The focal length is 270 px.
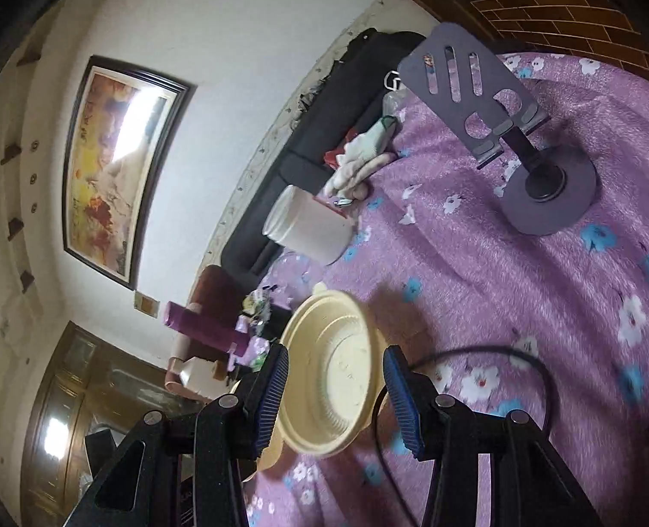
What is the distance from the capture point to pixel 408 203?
25.9 centimetres

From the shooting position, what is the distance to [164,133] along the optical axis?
130.7cm

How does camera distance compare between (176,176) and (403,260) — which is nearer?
(403,260)

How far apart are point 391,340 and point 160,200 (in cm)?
193.3

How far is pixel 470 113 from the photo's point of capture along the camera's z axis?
0.371ft

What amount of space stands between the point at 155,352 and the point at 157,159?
2510 mm

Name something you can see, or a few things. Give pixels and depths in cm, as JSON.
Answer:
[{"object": "phone stand", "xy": [498, 129], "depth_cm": 10.8}]

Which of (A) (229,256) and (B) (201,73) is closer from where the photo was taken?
(B) (201,73)

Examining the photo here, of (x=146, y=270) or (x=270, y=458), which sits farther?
(x=146, y=270)

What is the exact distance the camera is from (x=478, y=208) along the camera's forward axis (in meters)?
0.161

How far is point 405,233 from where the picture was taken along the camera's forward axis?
0.249 meters

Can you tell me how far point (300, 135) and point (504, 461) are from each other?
143.1 centimetres

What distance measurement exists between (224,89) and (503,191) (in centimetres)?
159.4

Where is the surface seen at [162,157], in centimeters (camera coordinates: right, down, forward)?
(-107.3, -71.9, 141.5)

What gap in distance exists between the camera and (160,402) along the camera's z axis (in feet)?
8.267

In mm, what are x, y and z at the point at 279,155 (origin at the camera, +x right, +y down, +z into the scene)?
(-250, -605, 1379)

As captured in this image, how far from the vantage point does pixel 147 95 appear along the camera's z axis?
1.133m

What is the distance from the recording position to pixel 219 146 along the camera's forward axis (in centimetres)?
143.2
